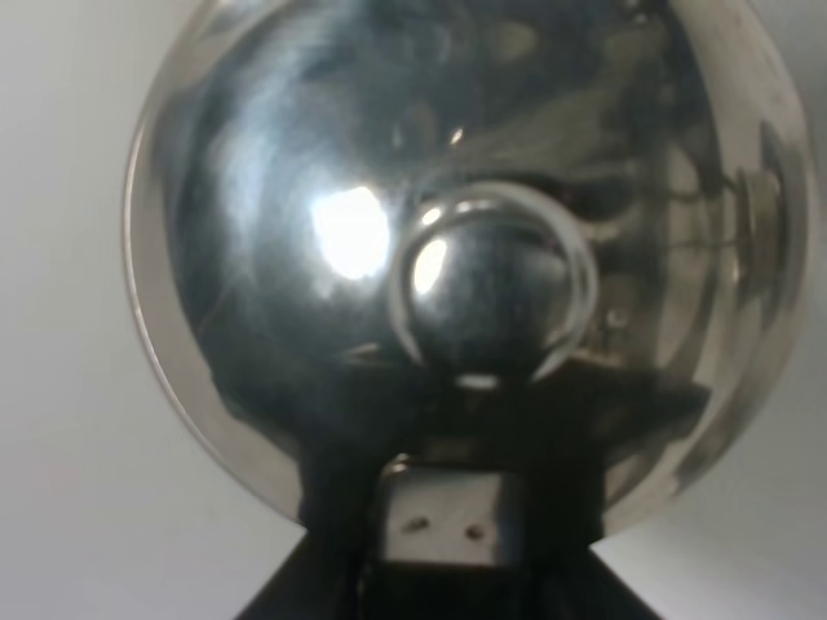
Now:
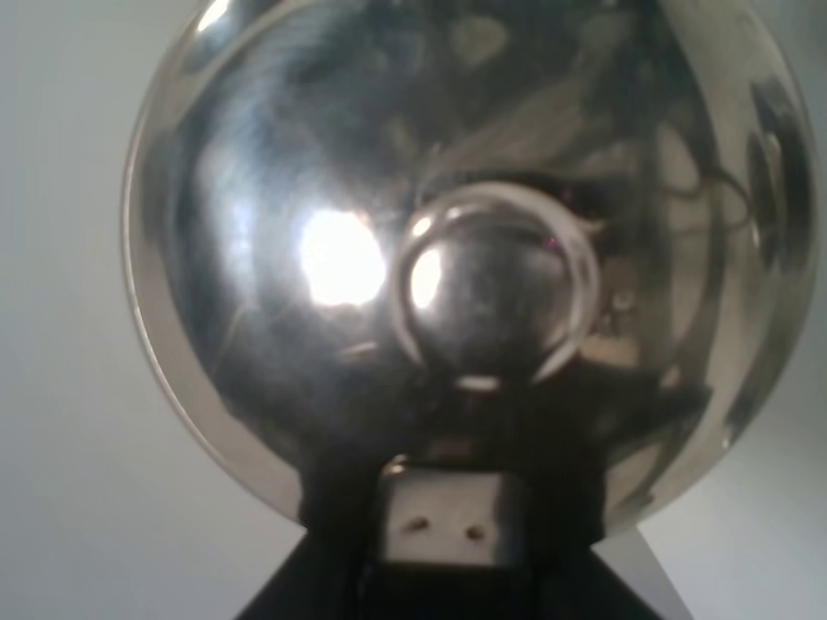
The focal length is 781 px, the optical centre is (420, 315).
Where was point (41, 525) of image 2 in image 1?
out of view
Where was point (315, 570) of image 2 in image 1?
on the gripper
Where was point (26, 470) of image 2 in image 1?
out of view
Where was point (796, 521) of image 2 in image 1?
[717, 584]
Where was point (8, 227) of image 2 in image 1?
out of view
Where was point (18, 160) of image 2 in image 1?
out of view
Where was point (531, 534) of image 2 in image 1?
on the gripper
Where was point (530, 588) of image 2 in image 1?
on the gripper
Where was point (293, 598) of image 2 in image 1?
on the gripper
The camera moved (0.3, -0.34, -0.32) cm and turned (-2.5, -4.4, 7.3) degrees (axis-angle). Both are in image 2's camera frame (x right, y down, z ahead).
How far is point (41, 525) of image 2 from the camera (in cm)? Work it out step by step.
Match in image 1: out of view, so can't triangulate
Depth by eye ≈ 31.4 cm
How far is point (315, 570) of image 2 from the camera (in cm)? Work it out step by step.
Match in image 1: it moves with the camera, so can't triangulate
Depth by eye ≈ 9.1 cm
